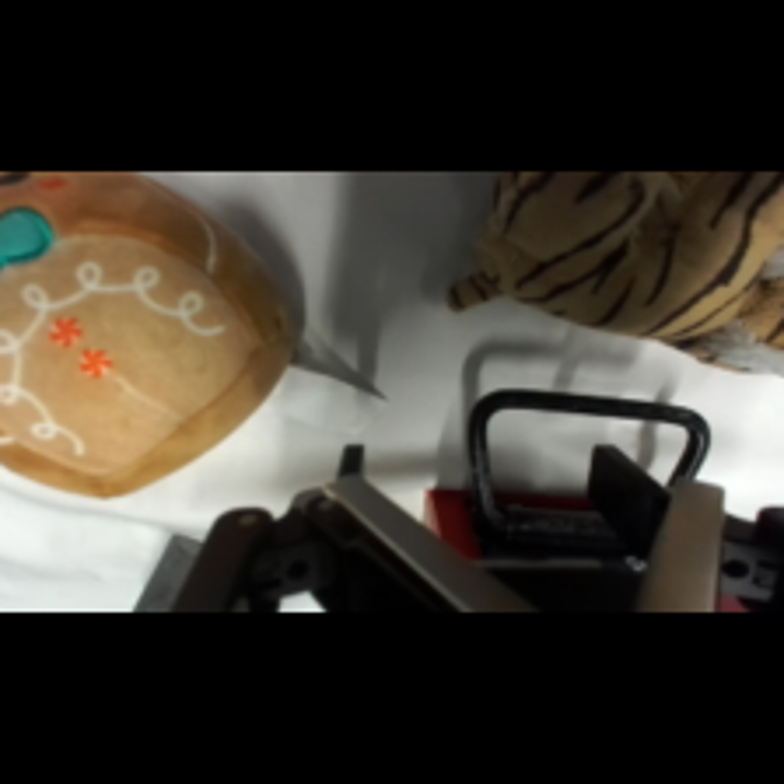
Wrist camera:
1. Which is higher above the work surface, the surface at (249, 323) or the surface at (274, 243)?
The surface at (249, 323).
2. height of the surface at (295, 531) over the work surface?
0.100 m.
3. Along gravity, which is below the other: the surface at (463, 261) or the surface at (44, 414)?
The surface at (463, 261).
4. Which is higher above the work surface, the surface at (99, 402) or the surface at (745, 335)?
The surface at (99, 402).
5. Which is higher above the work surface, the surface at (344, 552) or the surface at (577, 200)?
The surface at (344, 552).
